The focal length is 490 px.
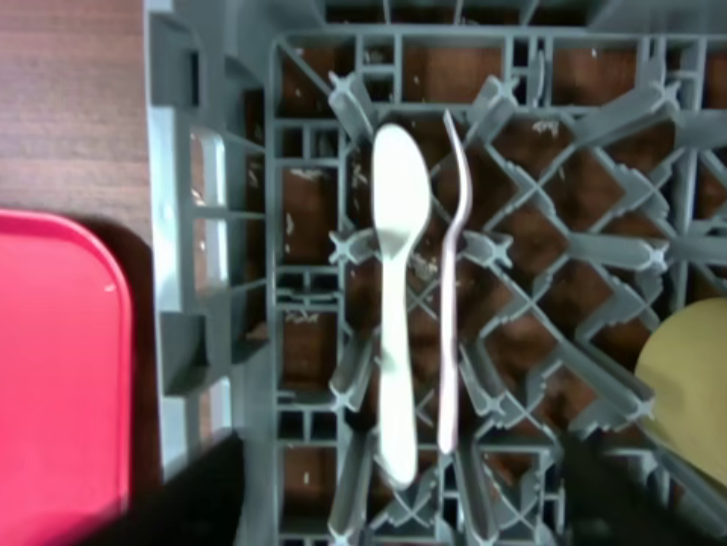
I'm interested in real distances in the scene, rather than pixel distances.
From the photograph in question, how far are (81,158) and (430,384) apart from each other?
0.715 ft

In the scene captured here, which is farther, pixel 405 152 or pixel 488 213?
pixel 488 213

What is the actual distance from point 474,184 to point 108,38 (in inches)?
8.02

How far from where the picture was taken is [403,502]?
245 millimetres

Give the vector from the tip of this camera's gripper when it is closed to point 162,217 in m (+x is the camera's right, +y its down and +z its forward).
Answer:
(-0.072, -0.053, 0.070)

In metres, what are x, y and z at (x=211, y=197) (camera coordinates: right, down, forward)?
(-0.058, -0.029, 0.193)

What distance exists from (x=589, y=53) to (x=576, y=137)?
0.044 meters

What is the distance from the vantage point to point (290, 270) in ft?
0.813

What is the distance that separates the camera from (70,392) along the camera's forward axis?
0.927 ft

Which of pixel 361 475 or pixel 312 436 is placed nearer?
pixel 361 475

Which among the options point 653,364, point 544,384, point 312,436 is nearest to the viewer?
point 653,364

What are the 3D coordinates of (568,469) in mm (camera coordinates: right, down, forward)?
(38, 36, 88)

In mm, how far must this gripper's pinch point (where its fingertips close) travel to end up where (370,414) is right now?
168

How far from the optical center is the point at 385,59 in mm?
238

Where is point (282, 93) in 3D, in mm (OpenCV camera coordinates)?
(-40, -89, 247)

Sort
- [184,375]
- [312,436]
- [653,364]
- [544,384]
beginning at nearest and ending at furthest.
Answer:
1. [184,375]
2. [653,364]
3. [544,384]
4. [312,436]

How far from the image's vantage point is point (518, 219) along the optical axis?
0.244 meters

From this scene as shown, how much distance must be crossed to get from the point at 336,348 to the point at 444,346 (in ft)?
0.213

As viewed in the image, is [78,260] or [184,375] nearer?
[184,375]

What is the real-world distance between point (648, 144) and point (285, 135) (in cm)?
18.1

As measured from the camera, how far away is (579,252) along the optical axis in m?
0.219

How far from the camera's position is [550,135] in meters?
0.237

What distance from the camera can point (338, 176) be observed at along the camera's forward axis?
0.832ft

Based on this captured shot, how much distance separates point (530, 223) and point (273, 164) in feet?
0.430

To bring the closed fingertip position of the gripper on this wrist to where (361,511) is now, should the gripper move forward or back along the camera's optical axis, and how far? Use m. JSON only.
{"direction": "forward", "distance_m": 0.099}

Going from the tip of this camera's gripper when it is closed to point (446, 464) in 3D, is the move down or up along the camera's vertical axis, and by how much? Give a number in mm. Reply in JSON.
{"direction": "down", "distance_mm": 64}

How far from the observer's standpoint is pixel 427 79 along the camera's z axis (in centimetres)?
24.1
